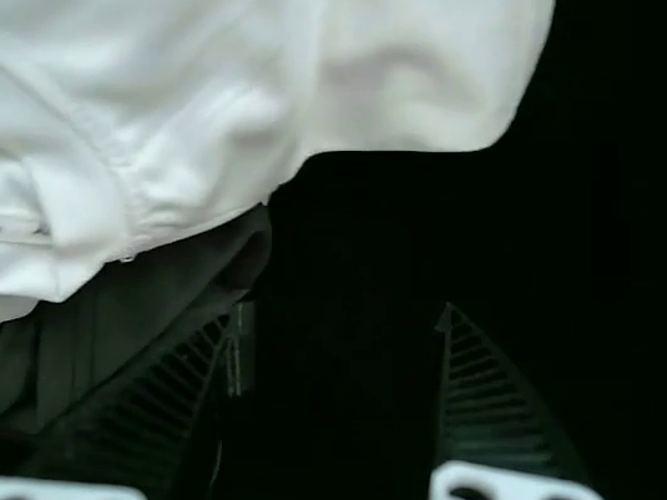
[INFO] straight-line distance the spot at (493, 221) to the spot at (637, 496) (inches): 5.0
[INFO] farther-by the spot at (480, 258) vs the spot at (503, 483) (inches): 5.2
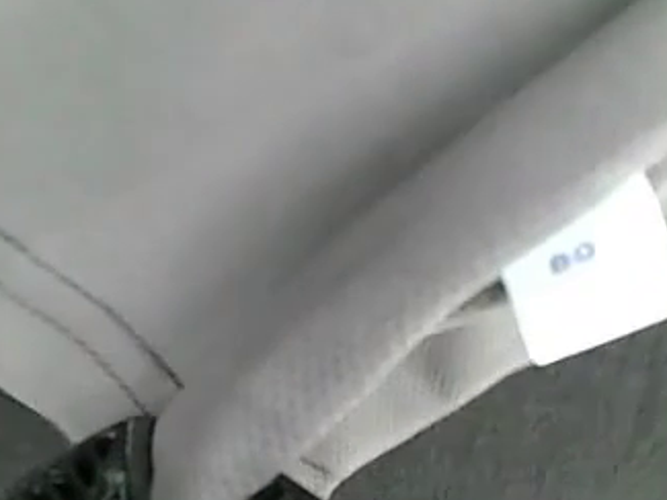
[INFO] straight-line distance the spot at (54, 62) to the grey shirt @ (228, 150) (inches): 1.1
